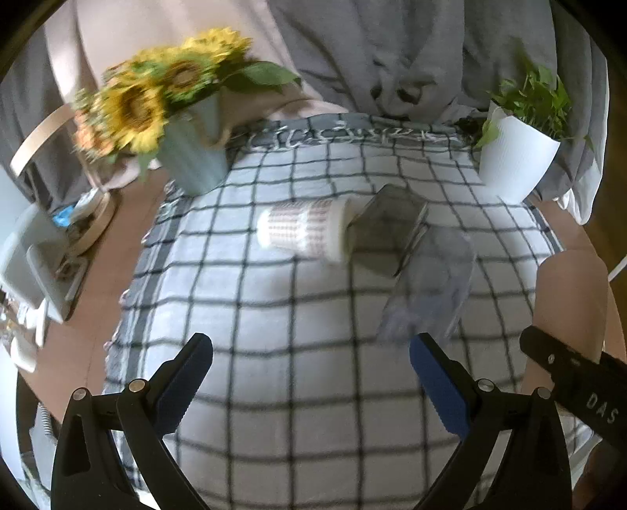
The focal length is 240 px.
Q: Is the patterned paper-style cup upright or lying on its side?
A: Sideways
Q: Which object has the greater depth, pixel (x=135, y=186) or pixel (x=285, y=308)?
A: It's pixel (x=135, y=186).
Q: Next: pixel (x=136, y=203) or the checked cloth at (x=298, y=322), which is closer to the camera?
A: It's the checked cloth at (x=298, y=322).
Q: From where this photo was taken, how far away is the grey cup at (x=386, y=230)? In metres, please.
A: Maybe 0.231 m.
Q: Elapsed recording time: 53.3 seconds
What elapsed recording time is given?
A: 53.3 seconds
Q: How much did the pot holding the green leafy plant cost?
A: The photo can't show that.
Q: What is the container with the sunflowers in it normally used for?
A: It is used to hold and display flowers.
